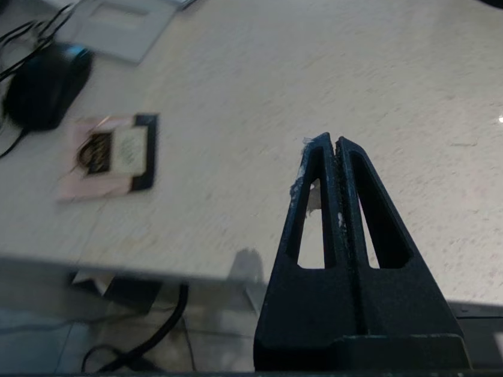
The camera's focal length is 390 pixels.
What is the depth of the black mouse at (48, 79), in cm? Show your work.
Physical span: about 10.4 cm
Opposite edges: (19, 126), (71, 44)
Span in pixels = sqrt((71 - 19)^2 + (126 - 44)^2) = 97 px
Depth = focal length * physical span / span in pixels = 390 * 10.4 / 97 = 41.8 cm
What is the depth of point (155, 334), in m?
1.07
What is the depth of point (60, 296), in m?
0.83
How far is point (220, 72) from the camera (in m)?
0.43
